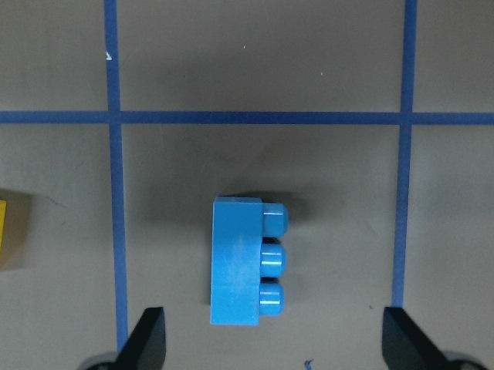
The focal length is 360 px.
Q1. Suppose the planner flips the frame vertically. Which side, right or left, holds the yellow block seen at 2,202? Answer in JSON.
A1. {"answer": "left"}

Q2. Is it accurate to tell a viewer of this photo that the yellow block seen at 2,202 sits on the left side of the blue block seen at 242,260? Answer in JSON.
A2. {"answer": "yes"}

